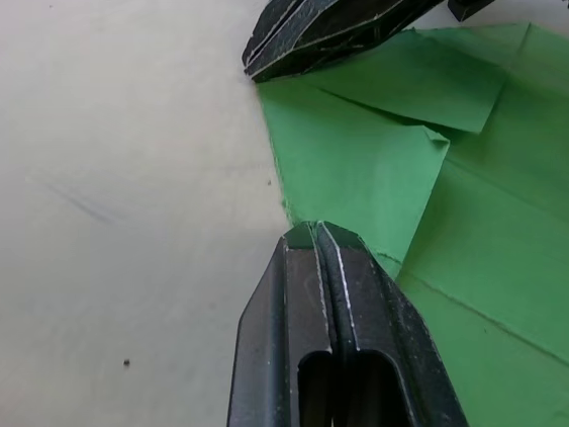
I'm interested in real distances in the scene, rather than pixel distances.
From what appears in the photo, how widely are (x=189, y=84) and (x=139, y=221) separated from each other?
47 millimetres

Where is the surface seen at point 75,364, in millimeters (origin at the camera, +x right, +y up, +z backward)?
(-44, -32, -83)

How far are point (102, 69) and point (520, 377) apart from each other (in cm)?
14.1

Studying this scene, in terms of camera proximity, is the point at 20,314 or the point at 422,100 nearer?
the point at 20,314

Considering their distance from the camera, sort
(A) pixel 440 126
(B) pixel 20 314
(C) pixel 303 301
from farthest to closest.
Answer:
(A) pixel 440 126, (B) pixel 20 314, (C) pixel 303 301

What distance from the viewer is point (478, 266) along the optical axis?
0.098 meters

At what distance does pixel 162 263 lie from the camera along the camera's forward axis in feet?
0.314

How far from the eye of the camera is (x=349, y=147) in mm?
113

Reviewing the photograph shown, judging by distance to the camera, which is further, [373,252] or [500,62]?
[500,62]

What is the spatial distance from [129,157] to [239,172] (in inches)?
1.17

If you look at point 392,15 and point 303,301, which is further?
point 392,15

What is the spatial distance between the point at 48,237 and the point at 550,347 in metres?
0.125

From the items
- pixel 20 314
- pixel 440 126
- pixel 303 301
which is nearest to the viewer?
pixel 303 301

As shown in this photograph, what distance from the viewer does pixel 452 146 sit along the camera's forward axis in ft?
0.375

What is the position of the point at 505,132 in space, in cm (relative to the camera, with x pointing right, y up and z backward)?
(7.0, 2.6, -12.4)

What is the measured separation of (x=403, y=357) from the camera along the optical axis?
0.059 m

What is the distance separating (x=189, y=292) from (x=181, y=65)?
7.2 centimetres

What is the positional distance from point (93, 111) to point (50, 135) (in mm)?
13

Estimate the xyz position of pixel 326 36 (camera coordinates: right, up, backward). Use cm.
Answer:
(1.2, 4.8, -10.8)

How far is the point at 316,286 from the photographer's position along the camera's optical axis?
0.068 m

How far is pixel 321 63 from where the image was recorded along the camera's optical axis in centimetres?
12.0

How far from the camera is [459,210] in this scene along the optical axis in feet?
0.345

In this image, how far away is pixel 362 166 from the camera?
0.108 metres
